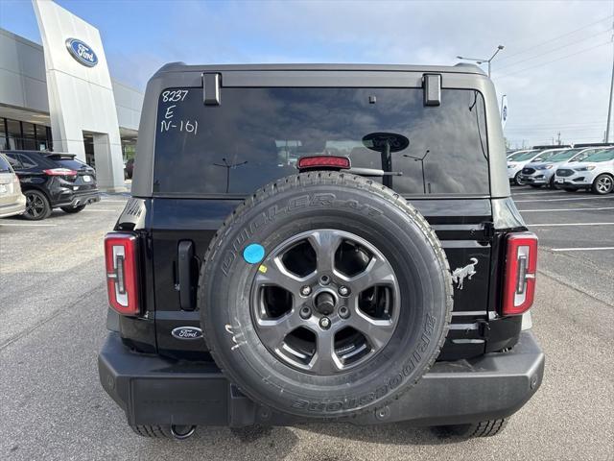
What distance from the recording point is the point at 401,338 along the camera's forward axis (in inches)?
69.2

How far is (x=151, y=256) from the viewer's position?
202 centimetres

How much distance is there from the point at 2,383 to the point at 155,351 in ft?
6.20

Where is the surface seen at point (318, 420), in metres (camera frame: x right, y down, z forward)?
(0.05, 0.81, 1.79)

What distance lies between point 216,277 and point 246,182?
0.56 metres

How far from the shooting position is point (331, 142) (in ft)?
7.10

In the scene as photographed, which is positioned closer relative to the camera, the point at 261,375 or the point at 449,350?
the point at 261,375

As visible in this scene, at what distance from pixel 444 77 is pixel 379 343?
1.35 metres

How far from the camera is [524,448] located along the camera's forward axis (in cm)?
239

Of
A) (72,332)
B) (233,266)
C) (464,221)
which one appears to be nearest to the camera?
(233,266)

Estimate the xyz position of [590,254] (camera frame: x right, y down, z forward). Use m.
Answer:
(4.71, 0.39, 6.93)

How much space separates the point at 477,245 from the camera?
2016 mm

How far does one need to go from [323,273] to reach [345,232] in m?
0.19

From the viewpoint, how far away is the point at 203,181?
2.06 metres

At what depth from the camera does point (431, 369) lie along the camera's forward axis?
2.03 meters

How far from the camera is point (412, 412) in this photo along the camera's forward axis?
1.96 m

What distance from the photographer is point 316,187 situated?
5.59 ft

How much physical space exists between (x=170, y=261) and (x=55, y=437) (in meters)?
1.47

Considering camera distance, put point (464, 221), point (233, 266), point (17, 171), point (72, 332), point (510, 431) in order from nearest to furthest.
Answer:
1. point (233, 266)
2. point (464, 221)
3. point (510, 431)
4. point (72, 332)
5. point (17, 171)

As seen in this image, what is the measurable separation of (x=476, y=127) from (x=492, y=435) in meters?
1.76

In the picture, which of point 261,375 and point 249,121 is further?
point 249,121

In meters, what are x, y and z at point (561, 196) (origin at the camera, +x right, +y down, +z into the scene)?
(9.78, -1.31, 16.00)

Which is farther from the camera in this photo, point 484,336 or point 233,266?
point 484,336
